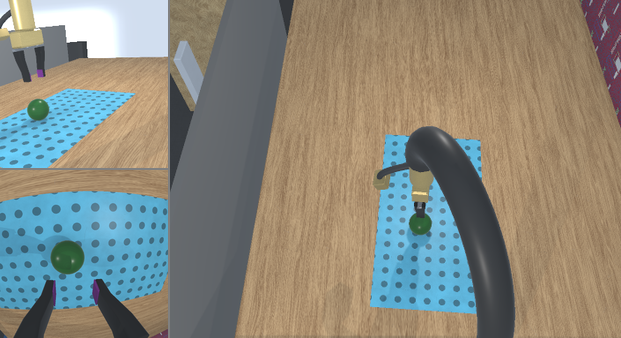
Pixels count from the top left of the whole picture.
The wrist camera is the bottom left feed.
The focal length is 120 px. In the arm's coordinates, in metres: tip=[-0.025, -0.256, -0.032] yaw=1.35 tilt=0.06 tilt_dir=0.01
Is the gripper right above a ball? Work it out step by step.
Ball: pixel (67, 257)
Where the gripper would land: (71, 264)
Offset right in the image: about -0.007 m
Offset up in the image: about 0.011 m
Image right, in the arm's axes = (cos(yaw), sin(yaw)) = (cos(1.35), sin(1.35)) = (0.219, 0.976)
Image up, in the arm's axes = (-sin(yaw), cos(yaw)) = (-0.976, 0.219)
Move = offset right * image right + offset up * image up = -0.007 * (0.219, 0.976) + 0.011 * (-0.976, 0.219) = (-0.012, -0.004) m
Target = tip + move = (-0.025, -0.256) + (-0.012, -0.004) = (-0.037, -0.260) m
Distance to move = sqrt((-0.012)^2 + (-0.004)^2) = 0.013 m
Lined up (within 0.02 m)? 0.013 < 0.02, so yes
